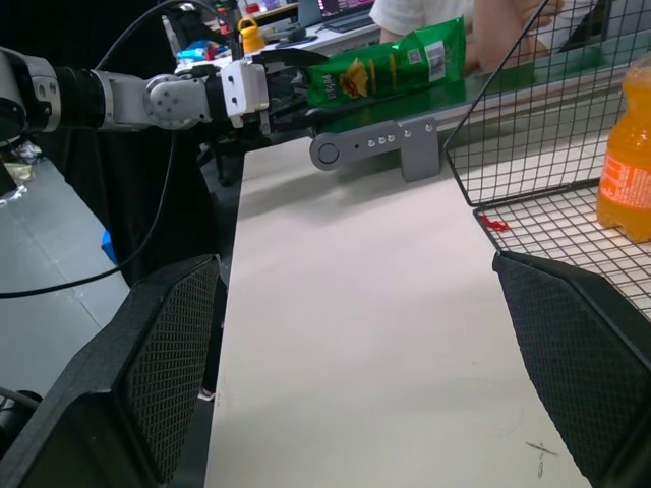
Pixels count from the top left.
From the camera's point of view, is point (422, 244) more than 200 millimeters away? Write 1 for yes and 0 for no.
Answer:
1
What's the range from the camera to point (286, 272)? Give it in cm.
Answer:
38.2 centimeters
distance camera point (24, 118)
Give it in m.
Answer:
0.325 meters
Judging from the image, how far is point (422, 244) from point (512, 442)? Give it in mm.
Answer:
188 millimeters
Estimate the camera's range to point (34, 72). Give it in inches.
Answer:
13.0 inches
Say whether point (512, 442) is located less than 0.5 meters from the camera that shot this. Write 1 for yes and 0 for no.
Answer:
1
